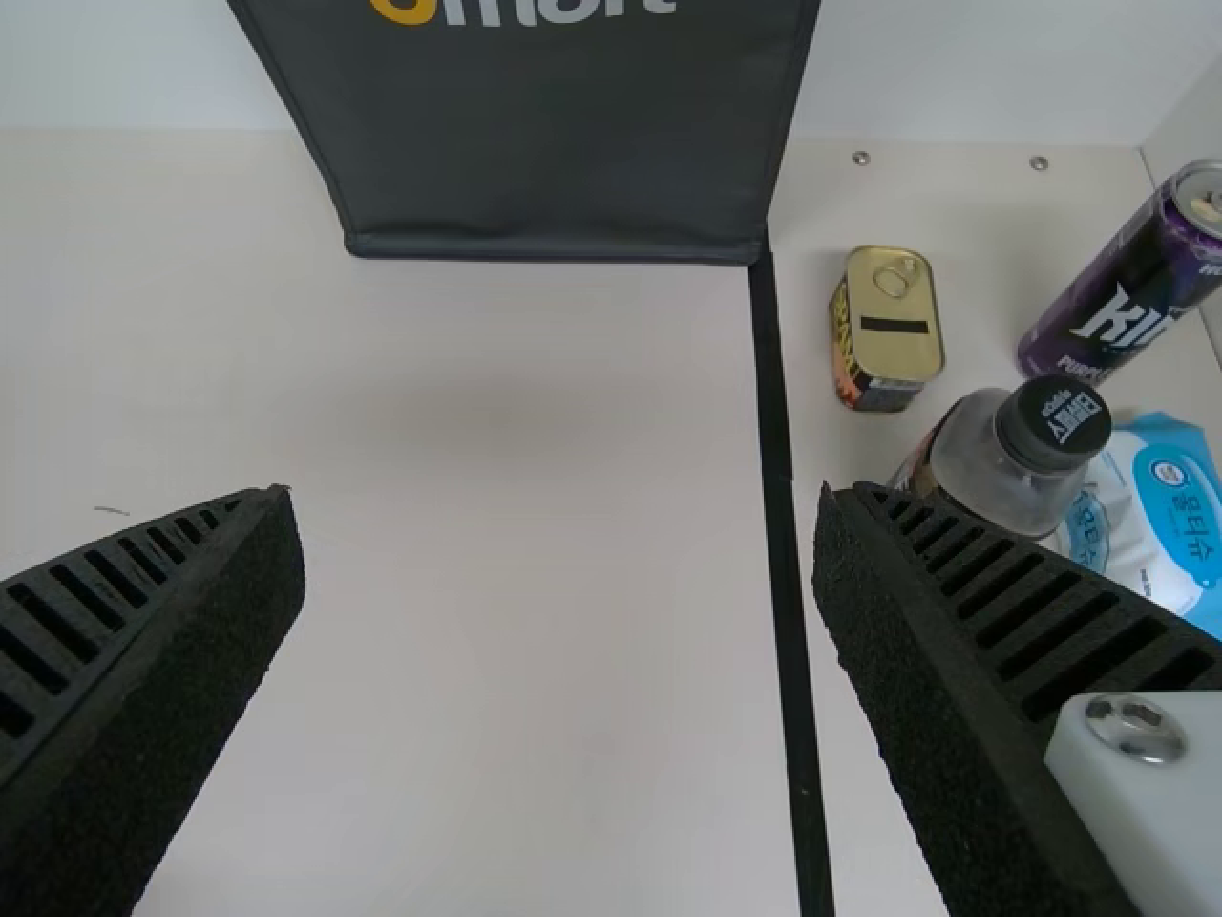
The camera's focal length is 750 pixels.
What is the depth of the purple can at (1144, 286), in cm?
40.8
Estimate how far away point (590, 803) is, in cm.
39.6
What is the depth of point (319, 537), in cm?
45.5
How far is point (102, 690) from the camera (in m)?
0.070
